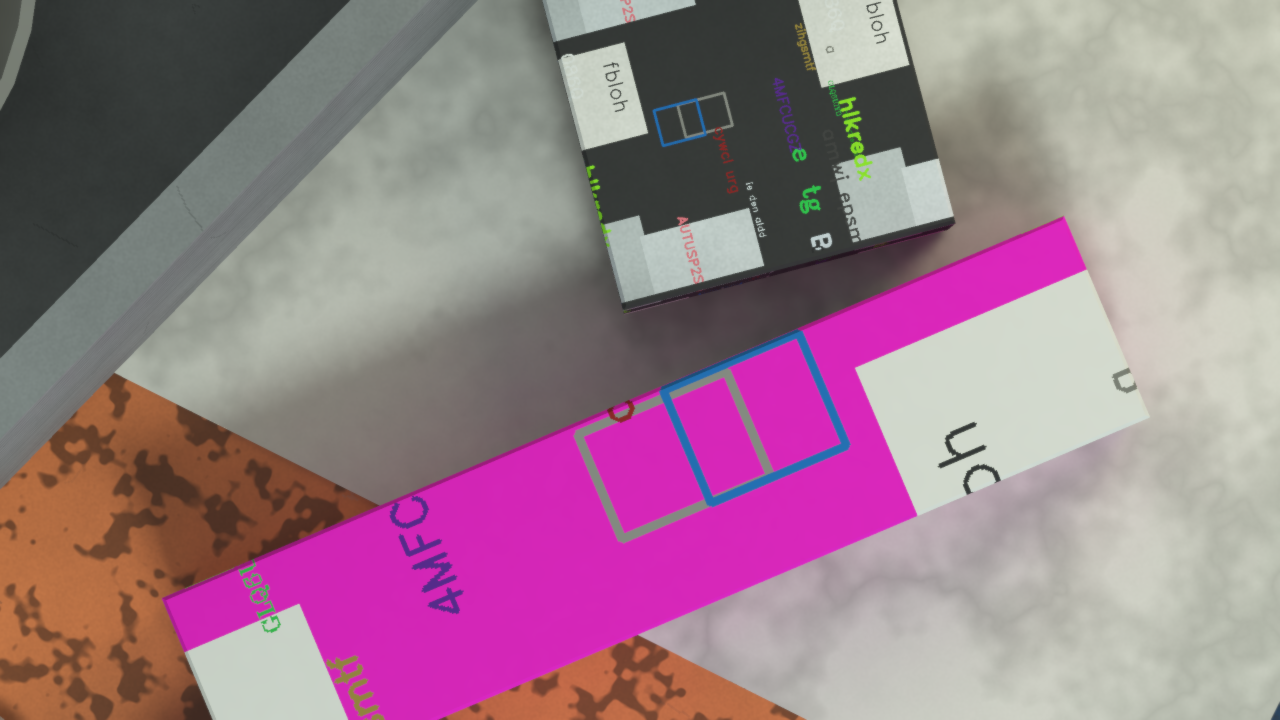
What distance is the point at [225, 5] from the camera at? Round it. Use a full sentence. The camera is separated from the point at [225, 5] by 41 inches.
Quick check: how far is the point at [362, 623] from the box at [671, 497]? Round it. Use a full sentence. Measured in 3D, the distance from the point at [362, 623] to the box at [671, 497] is 3 inches.
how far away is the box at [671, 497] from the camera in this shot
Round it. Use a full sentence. The box at [671, 497] sits 39 inches from the camera.
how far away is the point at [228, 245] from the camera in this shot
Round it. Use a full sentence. Judging by eye, the point at [228, 245] is 40 inches from the camera.
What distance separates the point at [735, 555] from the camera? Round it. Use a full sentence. From the viewpoint of this photo, the point at [735, 555] is 39 inches away.
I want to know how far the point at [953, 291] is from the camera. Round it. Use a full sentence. From where the picture was taken, the point at [953, 291] is about 39 inches away.
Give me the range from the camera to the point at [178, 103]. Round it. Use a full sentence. Along the camera's viewing axis, the point at [178, 103] is 41 inches out.
